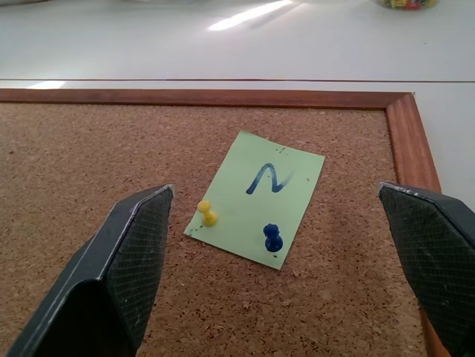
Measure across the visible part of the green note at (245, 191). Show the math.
Actual size ≈ 5.2 cm
Endpoints: (213, 178), (302, 215)
Size in pixels = √((302 - 213)² + (215 - 178)²) = 96 px
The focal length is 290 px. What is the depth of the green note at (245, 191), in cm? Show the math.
Distance = focal length · actual size / size in pixels = 290 · 5.2 / 96 = 15.7 cm
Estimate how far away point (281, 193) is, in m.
0.152
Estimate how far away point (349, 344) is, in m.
0.105
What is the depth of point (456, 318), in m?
0.066
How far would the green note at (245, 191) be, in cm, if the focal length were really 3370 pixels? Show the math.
Distance = focal length · actual size / size in pixels = 3370 · 5.2 / 96 = 182.5 cm
